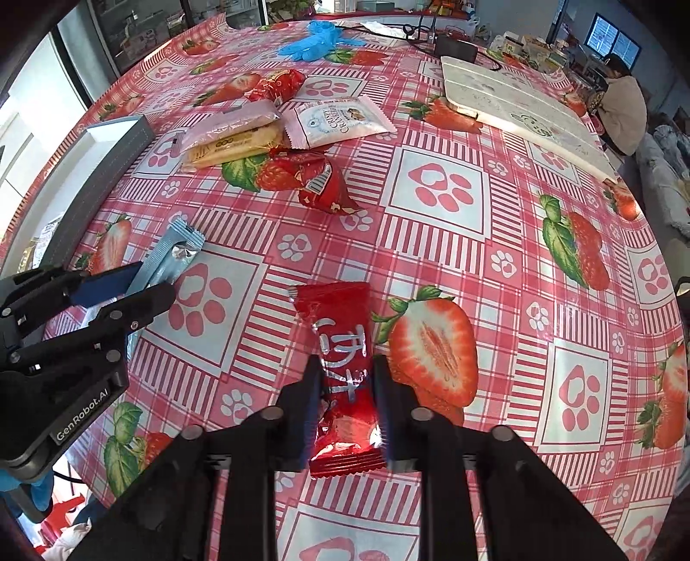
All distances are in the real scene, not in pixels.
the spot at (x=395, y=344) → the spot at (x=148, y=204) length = 21 cm.
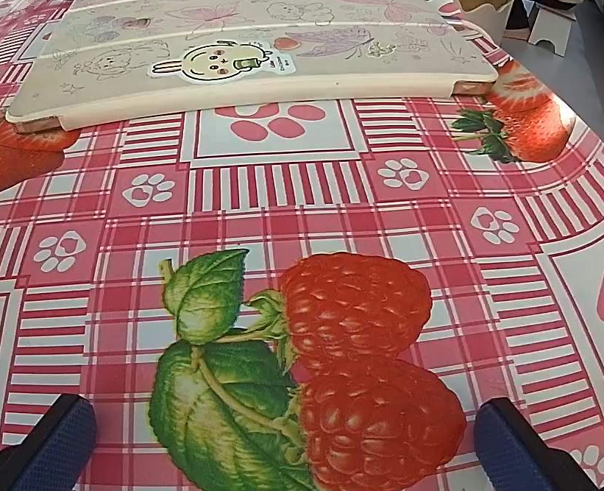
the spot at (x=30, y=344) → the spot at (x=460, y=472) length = 13 cm.
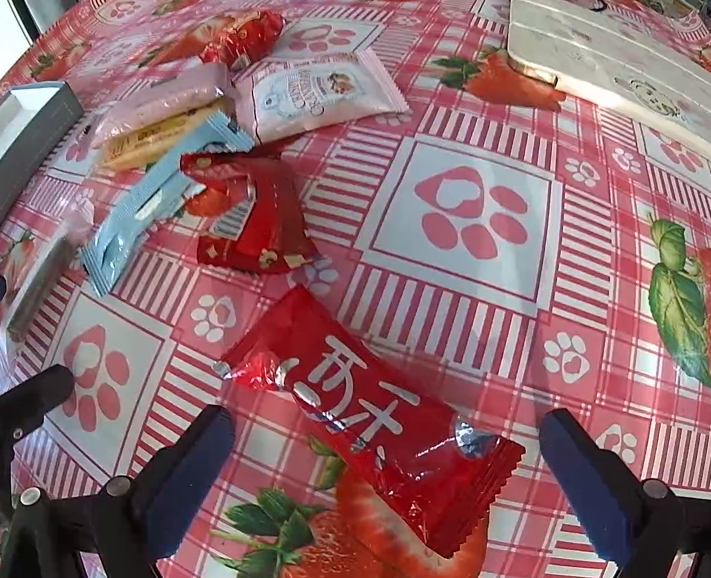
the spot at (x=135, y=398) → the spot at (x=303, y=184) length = 11 cm.
